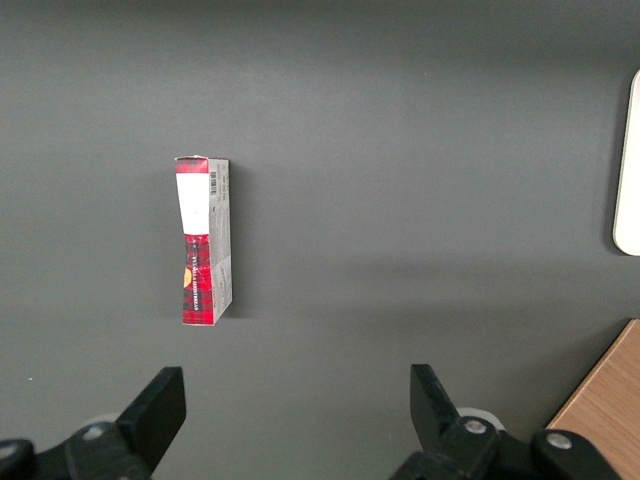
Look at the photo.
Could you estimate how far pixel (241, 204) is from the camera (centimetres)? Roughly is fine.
53
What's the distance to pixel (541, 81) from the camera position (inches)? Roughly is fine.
20
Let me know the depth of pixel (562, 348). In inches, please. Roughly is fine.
23
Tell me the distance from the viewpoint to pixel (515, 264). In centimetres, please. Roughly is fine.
55
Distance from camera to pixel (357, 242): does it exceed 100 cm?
nope
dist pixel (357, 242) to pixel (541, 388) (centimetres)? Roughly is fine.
37
